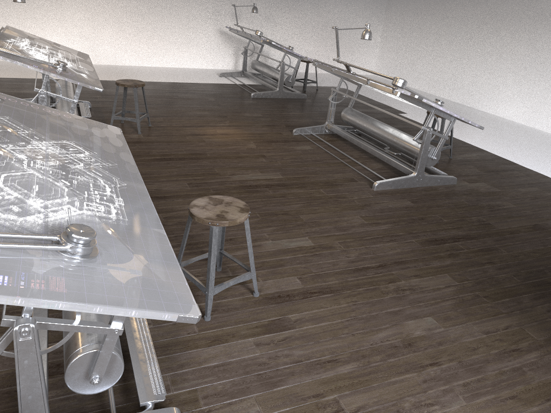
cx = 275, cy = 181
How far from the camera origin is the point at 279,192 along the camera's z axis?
4.06 m

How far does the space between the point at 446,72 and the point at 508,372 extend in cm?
796

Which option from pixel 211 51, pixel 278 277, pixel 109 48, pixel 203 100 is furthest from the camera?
pixel 211 51

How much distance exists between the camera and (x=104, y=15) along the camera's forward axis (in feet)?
28.4

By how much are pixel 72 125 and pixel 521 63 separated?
737 cm

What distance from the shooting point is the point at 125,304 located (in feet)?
4.47

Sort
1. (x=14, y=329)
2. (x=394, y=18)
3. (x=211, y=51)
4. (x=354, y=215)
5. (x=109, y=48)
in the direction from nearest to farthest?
(x=14, y=329), (x=354, y=215), (x=109, y=48), (x=211, y=51), (x=394, y=18)

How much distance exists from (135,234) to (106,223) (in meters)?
0.11

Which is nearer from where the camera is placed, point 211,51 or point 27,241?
point 27,241

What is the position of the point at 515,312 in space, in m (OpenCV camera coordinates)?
(1.39, 0.76, 2.76)

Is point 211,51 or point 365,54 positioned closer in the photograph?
point 211,51

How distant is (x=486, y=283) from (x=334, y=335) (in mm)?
1213

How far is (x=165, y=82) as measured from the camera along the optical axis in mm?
7953

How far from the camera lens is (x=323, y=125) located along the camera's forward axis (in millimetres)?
5891

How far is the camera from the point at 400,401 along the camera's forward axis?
2.04 m

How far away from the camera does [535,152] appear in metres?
6.18

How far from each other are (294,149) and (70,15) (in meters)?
5.62

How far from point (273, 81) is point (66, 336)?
7606 millimetres

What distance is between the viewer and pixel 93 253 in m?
1.54

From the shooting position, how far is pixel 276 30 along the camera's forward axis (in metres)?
10.0

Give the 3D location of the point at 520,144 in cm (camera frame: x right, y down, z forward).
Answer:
(333, -50, 649)

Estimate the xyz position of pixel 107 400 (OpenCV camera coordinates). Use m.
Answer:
(-0.67, 0.87, 1.89)

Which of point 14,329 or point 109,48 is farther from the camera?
point 109,48
